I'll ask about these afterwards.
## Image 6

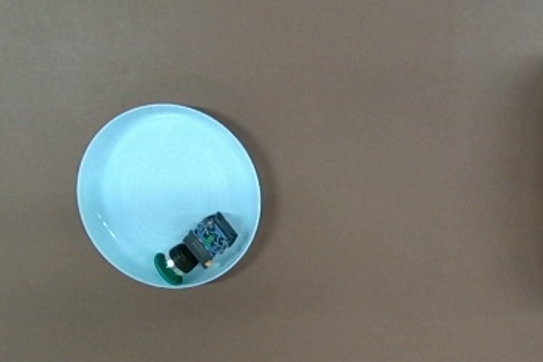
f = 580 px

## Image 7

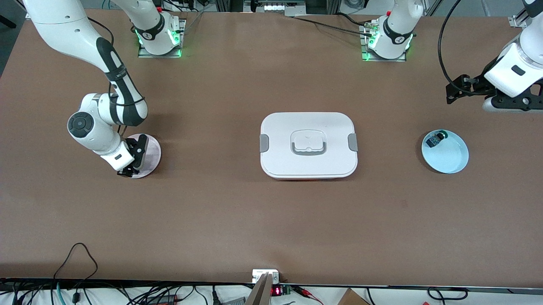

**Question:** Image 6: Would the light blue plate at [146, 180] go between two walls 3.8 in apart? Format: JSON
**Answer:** {"value": false}

